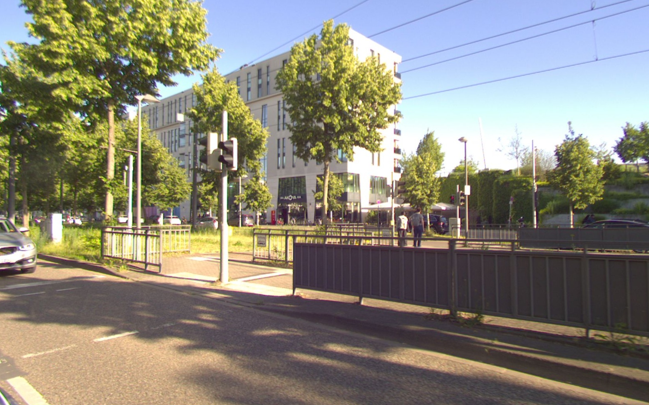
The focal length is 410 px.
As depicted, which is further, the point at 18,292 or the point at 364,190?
the point at 364,190

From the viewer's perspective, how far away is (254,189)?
44.9m

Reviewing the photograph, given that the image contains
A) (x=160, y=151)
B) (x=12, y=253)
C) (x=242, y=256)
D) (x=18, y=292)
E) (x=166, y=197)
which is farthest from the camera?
(x=166, y=197)

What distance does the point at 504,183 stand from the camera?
4644 centimetres

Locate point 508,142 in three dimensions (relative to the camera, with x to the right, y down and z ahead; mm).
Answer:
(22517, -7086, 49779)

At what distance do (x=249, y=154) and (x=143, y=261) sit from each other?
1689 cm

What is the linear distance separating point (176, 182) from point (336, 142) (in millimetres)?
41444

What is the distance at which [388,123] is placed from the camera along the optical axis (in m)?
22.0

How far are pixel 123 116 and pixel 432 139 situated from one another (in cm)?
5129

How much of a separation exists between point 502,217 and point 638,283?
151 feet

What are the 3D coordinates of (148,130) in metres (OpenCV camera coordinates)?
(-15.12, -6.06, 36.00)

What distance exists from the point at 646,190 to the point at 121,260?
145 feet

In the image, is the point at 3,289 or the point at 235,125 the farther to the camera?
the point at 235,125

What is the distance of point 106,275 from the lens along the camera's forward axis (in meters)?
10.1

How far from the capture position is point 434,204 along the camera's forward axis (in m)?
30.8

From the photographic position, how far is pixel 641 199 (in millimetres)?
35387

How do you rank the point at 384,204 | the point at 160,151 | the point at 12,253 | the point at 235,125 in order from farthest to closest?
the point at 384,204
the point at 160,151
the point at 235,125
the point at 12,253

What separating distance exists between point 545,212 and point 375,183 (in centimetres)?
2925

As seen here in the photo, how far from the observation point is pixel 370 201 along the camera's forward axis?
5765 centimetres

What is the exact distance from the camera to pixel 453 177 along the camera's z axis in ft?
184

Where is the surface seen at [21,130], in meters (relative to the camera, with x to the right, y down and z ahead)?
(-15.28, -3.56, 21.24)

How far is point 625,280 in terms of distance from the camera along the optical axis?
382 cm

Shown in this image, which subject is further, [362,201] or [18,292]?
[362,201]
